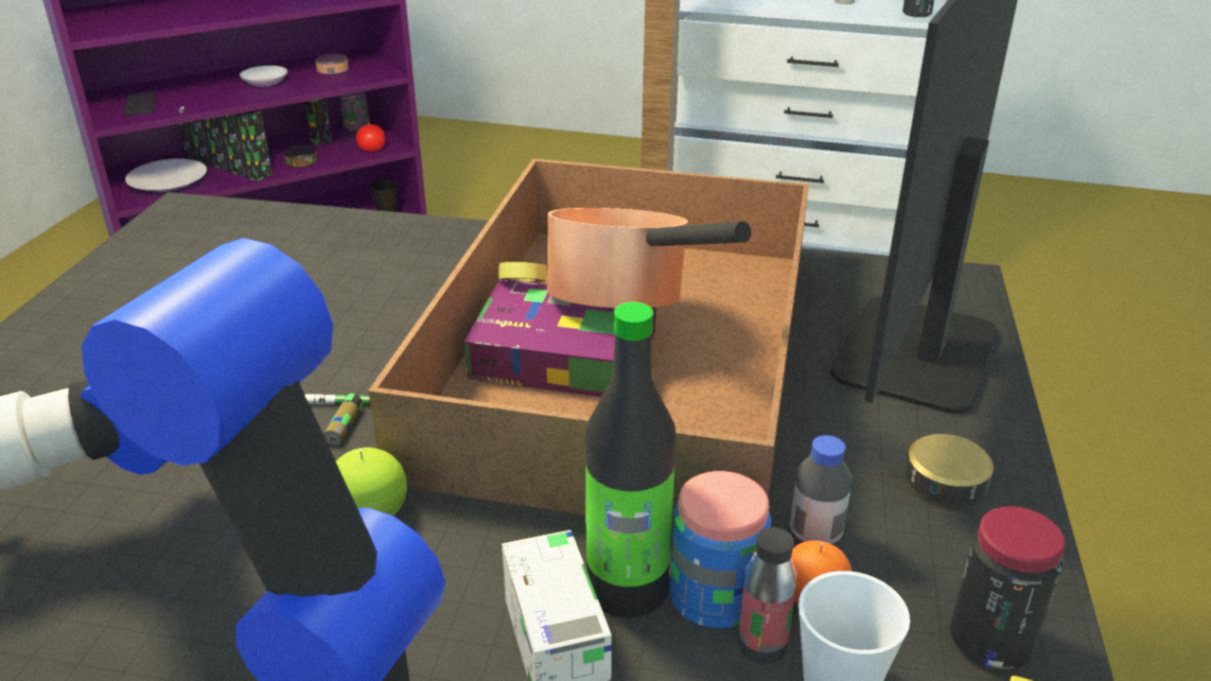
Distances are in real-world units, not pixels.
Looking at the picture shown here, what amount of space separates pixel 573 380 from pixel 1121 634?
1433mm

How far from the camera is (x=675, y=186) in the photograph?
149.7 centimetres

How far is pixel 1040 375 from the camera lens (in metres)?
2.80

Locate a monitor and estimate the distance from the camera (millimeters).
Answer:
(936,223), 1136 millimeters

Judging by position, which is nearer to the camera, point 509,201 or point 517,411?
point 517,411

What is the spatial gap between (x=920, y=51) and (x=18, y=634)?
7.725 feet

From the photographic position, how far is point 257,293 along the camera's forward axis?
0.60 meters

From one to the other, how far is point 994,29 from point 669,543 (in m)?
0.70

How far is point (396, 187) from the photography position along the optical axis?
301.2cm

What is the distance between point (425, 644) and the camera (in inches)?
36.23

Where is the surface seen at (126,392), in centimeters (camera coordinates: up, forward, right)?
(-2.9, 59.2, -27.2)

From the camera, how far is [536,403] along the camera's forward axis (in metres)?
1.22

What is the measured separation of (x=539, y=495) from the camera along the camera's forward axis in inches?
41.79

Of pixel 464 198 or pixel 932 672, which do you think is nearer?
pixel 932 672

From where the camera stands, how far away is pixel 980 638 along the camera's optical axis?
0.89 metres

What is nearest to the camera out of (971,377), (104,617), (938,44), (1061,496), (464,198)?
(938,44)

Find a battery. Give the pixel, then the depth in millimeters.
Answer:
[342, 419], 1163 millimeters

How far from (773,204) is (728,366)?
309 mm

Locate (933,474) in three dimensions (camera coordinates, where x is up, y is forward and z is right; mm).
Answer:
(-136, 1064, 334)
